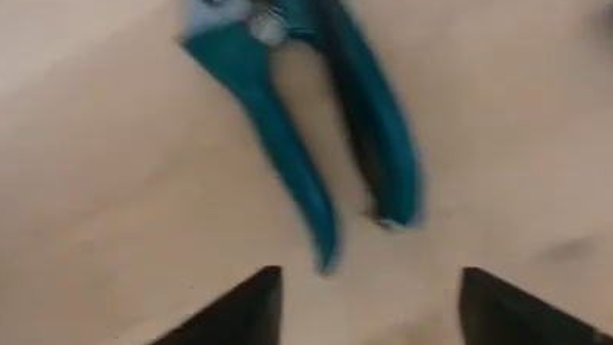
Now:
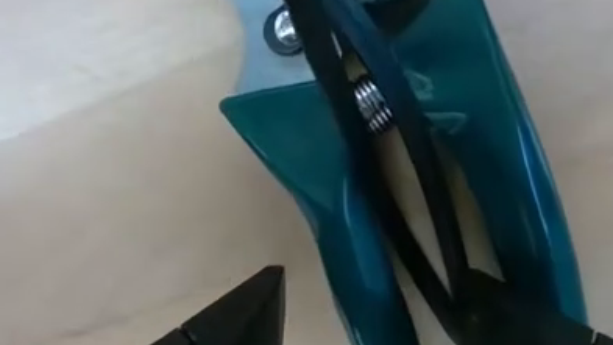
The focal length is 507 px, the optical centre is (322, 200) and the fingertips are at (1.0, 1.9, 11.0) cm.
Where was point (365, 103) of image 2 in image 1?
[267, 30]
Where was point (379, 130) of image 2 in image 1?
[276, 48]
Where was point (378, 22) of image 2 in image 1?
out of view
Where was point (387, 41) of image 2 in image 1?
out of view
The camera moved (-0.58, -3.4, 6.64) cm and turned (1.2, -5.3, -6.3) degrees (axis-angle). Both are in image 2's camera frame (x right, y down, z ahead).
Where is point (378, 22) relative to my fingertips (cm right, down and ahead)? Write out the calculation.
In image 1: out of view, so can't triangulate
Estimated depth ≈ 9.0 cm
Right of the camera = (x - centre x) × depth / focal length = (378 - 322) × 9.0 / 507 = 1.0 cm
Down from the camera = (y - centre y) × depth / focal length = (22 - 200) × 9.0 / 507 = -3.2 cm
From the fingertips = (right, down, depth) - fingertips = (1.0, -3.2, 9.0) - (1.0, 1.9, 11.0) = (0.0, -5.1, -2.0) cm
If I closed now, would that point be between the fingertips? no
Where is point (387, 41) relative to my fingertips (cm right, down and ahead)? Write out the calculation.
In image 1: out of view, so can't triangulate
Estimated depth ≈ 9.0 cm
Right of the camera = (x - centre x) × depth / focal length = (387 - 322) × 9.0 / 507 = 1.2 cm
Down from the camera = (y - centre y) × depth / focal length = (41 - 200) × 9.0 / 507 = -2.8 cm
From the fingertips = (right, down, depth) - fingertips = (1.2, -2.8, 9.0) - (1.0, 1.9, 11.0) = (0.2, -4.7, -2.0) cm
If I closed now, would that point be between the fingertips? no
